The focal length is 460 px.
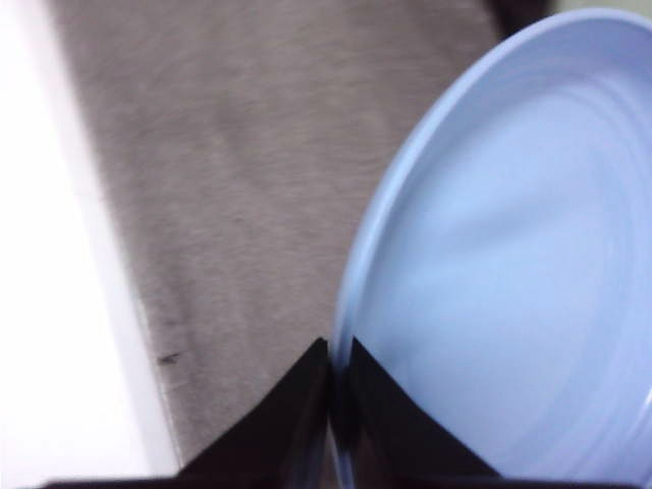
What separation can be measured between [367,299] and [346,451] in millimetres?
38

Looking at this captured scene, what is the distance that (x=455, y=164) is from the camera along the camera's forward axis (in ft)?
0.425

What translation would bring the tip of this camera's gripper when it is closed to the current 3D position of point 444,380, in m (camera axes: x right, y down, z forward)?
(0.033, 0.013, 0.020)

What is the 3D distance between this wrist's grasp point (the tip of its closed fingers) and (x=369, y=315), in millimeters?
13

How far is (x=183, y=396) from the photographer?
231 millimetres

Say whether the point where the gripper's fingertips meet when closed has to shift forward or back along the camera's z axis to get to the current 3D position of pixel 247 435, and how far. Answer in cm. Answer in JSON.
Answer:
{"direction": "back", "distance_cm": 4.6}

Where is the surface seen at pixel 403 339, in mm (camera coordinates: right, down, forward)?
(20, 28, 133)

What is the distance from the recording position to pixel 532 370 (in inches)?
6.30

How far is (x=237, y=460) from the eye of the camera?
0.070 m

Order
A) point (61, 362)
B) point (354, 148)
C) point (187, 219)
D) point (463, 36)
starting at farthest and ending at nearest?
point (463, 36)
point (354, 148)
point (187, 219)
point (61, 362)

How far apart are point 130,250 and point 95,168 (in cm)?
4.7

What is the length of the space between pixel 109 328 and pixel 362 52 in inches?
8.80

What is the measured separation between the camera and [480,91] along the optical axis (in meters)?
0.122

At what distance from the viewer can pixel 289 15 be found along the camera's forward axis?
0.294 metres

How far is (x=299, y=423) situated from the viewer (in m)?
0.081

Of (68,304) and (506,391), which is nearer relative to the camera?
(506,391)

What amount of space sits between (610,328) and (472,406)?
6.9 centimetres

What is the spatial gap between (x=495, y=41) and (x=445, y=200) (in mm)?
257

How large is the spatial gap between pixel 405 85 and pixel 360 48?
3.8 cm

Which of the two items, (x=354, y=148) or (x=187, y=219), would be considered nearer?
(x=187, y=219)

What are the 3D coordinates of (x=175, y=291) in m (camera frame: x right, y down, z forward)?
(-0.083, 0.026, 0.240)

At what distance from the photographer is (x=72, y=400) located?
21.6 cm

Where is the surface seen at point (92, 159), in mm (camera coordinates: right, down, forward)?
(-126, -43, 240)

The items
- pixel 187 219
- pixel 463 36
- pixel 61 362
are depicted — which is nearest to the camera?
pixel 61 362

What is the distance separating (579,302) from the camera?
16.7cm

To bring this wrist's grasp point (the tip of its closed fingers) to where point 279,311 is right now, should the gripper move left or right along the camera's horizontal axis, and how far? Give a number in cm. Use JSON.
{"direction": "left", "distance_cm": 3.1}

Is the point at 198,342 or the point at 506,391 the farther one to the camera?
the point at 198,342
